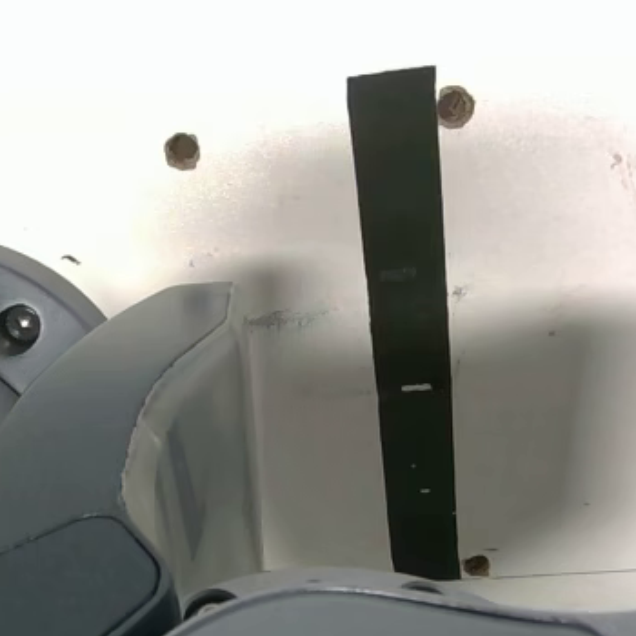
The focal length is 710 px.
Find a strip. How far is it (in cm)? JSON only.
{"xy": [389, 104], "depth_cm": 16.3}
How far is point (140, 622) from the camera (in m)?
0.07
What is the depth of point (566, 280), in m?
0.18
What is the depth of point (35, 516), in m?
0.08
